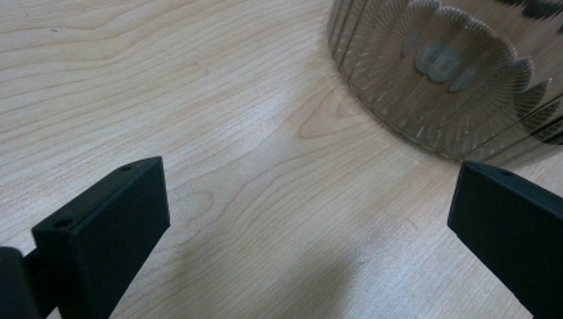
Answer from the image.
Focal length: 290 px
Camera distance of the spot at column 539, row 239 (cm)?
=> ~6 centimeters
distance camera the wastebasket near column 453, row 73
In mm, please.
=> ~119 millimeters
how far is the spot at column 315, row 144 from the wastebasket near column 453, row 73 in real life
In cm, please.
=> ~7 centimeters
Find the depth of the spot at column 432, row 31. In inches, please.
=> ~5 inches
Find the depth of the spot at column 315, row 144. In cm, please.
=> ~15 centimeters
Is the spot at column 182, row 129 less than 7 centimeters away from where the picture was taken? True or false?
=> false
